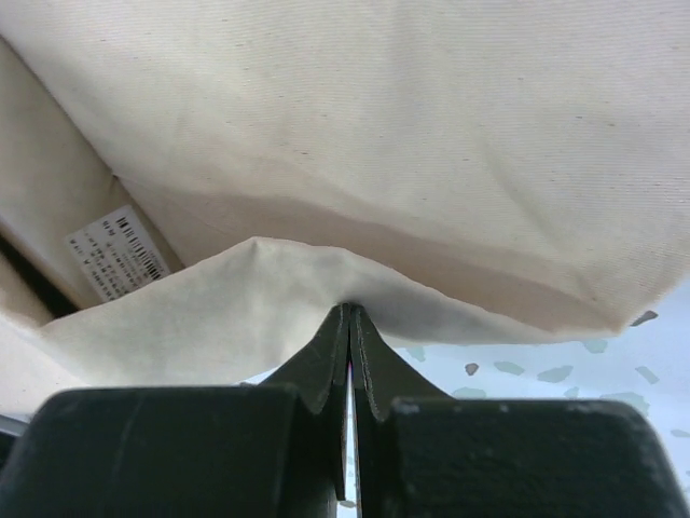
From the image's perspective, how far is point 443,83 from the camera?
0.349 ft

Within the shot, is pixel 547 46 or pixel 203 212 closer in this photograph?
pixel 547 46

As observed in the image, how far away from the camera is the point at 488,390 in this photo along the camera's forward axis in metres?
0.183

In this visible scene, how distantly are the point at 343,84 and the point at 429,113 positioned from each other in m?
0.024

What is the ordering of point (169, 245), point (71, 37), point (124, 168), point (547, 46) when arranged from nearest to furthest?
point (547, 46) < point (71, 37) < point (124, 168) < point (169, 245)

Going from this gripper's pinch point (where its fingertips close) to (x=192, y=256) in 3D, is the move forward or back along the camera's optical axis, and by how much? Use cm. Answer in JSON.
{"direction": "forward", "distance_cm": 2.5}

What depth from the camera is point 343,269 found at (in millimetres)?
133

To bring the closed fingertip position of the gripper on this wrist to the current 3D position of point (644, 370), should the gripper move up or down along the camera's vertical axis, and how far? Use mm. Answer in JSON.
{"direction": "down", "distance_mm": 20}

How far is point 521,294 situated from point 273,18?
11.2cm

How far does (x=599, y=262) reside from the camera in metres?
0.128

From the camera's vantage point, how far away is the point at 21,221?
124 mm

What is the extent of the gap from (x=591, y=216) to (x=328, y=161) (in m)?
0.078

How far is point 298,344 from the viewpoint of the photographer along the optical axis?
15.7 cm

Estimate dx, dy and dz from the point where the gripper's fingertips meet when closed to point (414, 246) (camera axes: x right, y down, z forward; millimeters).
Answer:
(22, -24, -7)

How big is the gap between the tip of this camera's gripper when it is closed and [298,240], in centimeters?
3.3

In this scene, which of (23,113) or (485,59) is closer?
(485,59)

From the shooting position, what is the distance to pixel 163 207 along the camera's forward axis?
16.1cm

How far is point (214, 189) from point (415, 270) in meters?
0.076

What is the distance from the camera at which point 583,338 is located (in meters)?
0.145

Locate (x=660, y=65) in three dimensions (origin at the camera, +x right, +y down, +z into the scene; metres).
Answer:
(0.067, -0.044, 0.092)

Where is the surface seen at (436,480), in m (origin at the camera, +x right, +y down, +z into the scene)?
(0.006, 0.015, 0.030)

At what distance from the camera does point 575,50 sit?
0.310 feet

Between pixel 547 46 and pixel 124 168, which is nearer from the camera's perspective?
pixel 547 46

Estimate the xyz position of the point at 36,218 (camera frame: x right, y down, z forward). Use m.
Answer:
(-0.097, -0.014, 0.128)

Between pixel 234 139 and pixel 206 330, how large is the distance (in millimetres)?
62

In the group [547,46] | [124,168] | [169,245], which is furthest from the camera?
[169,245]
